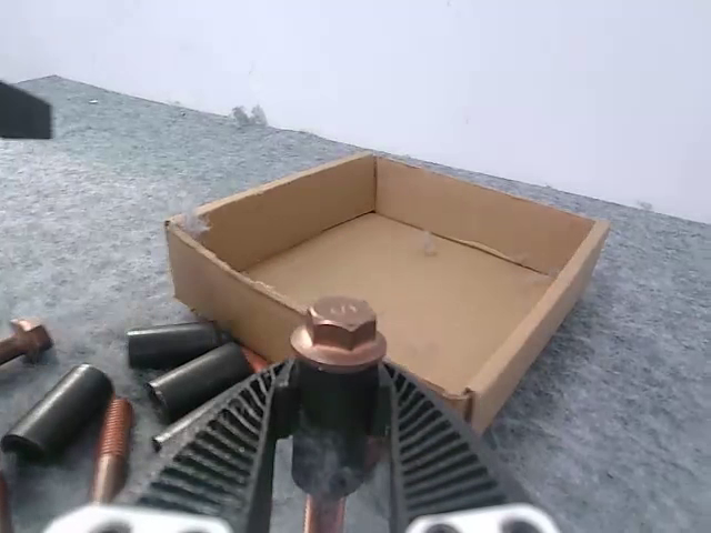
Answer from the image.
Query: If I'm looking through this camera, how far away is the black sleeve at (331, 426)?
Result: about 116 mm
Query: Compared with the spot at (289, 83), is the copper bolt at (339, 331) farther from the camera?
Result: no
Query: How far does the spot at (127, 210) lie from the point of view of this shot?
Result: about 382 mm
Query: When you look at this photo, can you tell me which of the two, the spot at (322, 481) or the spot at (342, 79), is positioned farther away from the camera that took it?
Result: the spot at (342, 79)
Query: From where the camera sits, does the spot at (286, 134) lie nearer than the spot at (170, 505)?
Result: no
